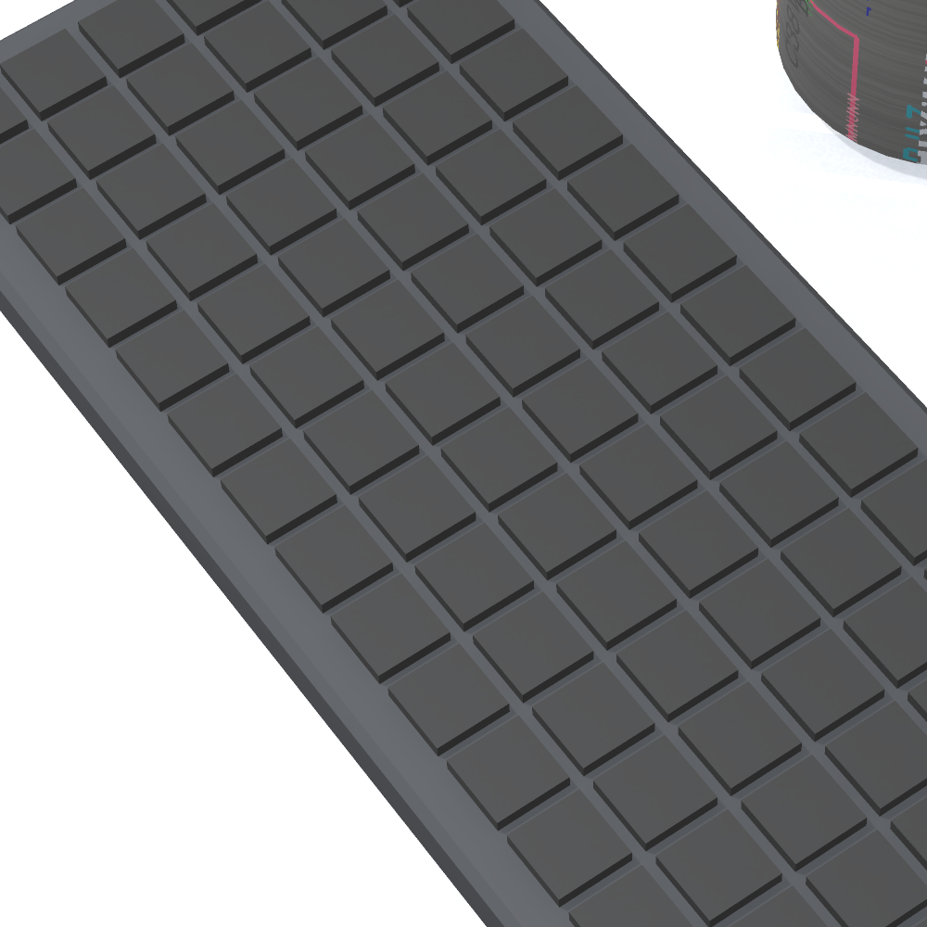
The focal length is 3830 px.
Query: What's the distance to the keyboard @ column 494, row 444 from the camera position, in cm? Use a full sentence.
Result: The photo places the keyboard @ column 494, row 444 at a depth of 73.2 cm.
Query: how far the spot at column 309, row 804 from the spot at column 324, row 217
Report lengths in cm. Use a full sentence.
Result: The spot at column 324, row 217 lies at a distance from the spot at column 309, row 804 of about 12.5 cm.
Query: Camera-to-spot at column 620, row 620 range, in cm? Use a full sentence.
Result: By my estimate, the spot at column 620, row 620 is 70.9 cm from the camera.
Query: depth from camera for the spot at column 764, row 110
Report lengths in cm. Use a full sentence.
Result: The spot at column 764, row 110 has a depth from the camera of 79.7 cm.
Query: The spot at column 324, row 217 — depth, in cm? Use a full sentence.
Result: From the viewpoint of this photo, the spot at column 324, row 217 is 76.6 cm away.
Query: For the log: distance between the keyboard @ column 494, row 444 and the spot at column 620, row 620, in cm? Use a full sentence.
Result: The distance of the keyboard @ column 494, row 444 from the spot at column 620, row 620 is about 4.6 cm.
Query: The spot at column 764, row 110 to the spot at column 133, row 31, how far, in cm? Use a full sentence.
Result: The estimated distance from the spot at column 133, row 31 to the spot at column 764, row 110 is 13.2 cm.
